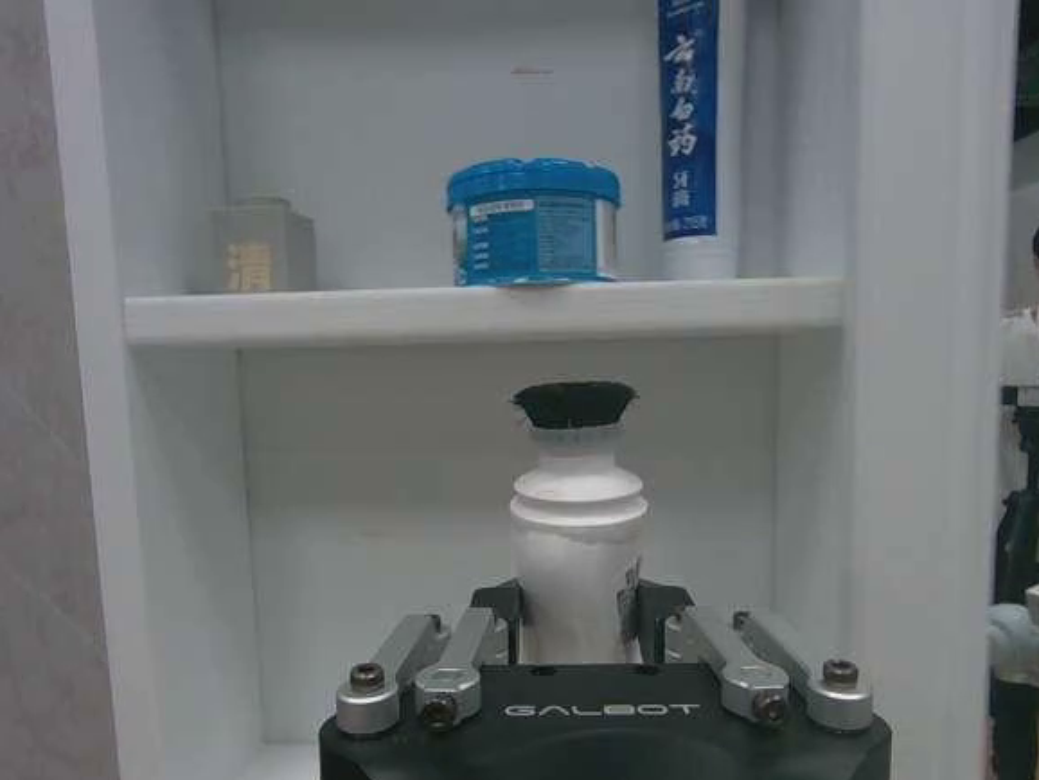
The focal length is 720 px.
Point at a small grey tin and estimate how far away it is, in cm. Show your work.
Pixel: (263, 248)
Endpoints: (216, 244), (315, 244)
Apparent size = 315 - 216 = 99 px
Real size ≈ 4.1 cm
Distance from the camera = focal length · real size / apparent size = 720 · 4.1 / 99 = 29.8 cm
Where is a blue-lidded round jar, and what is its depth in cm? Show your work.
Pixel: (532, 221)
Endpoints: (453, 222), (615, 222)
Apparent size = 615 - 453 = 162 px
Real size ≈ 5.8 cm
Distance from the camera = focal length · real size / apparent size = 720 · 5.8 / 162 = 25.8 cm
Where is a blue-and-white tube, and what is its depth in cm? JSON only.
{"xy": [691, 137], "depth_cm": 30.3}
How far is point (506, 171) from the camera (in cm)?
24.4
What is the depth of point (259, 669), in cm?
36.5
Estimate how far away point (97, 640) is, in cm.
38.7
